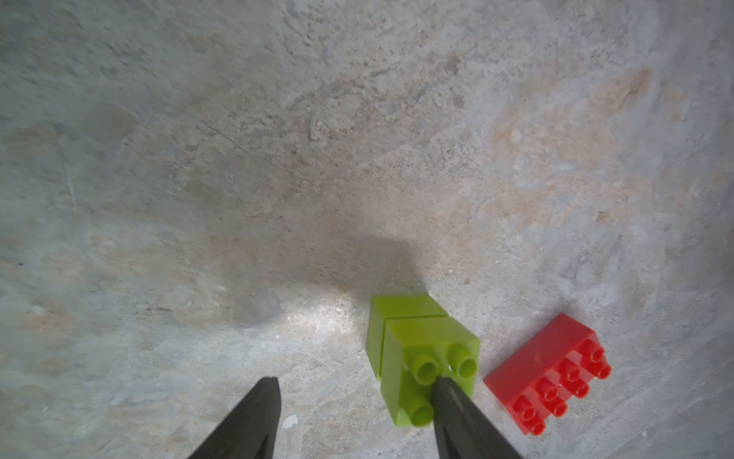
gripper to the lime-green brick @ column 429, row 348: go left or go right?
Right.

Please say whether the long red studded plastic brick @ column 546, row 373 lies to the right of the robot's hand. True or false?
True.

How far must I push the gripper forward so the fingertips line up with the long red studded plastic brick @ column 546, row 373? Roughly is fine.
0.03 m.

